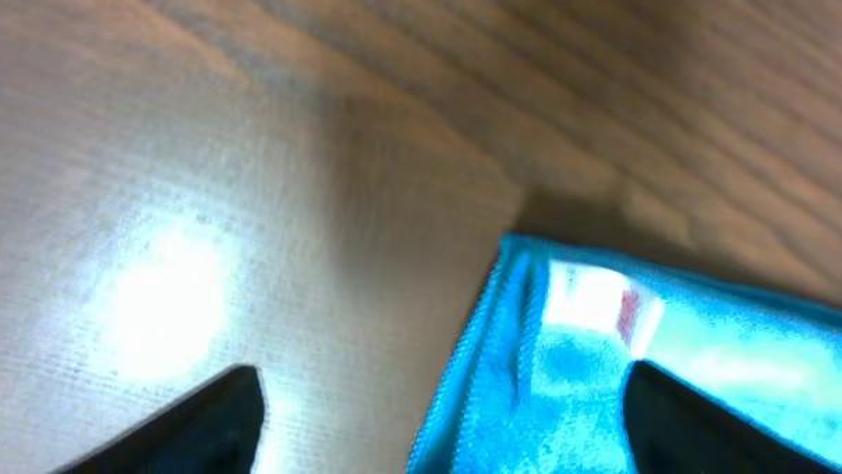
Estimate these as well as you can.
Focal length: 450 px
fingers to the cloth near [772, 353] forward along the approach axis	6.0 centimetres
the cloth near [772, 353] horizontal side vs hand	right
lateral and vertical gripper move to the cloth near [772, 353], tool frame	right 12.8 centimetres, down 4.6 centimetres
